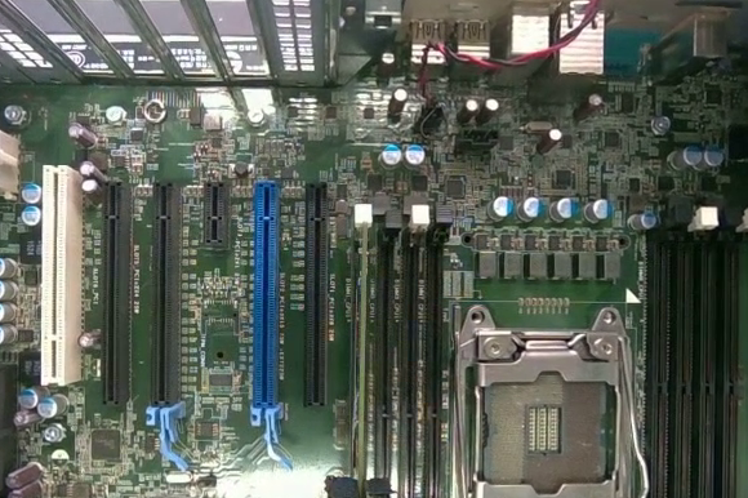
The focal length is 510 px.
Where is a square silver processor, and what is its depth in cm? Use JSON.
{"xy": [546, 448], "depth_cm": 21.1}
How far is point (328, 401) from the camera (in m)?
0.212
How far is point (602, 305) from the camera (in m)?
0.214
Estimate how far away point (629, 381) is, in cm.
21.1
